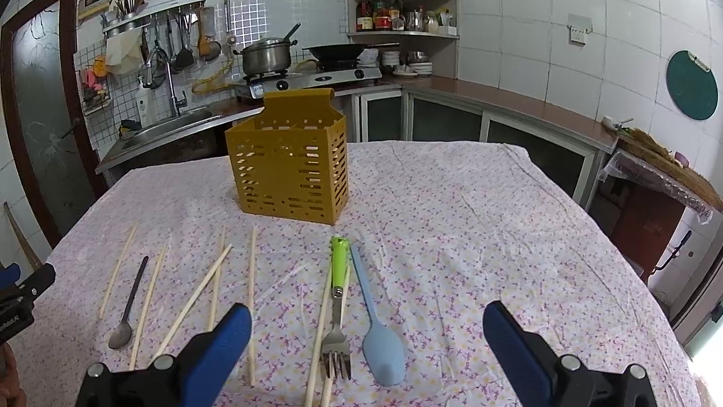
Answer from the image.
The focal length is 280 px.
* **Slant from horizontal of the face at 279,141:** 89°
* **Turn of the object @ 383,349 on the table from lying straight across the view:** 72°
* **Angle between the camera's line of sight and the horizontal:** 33°
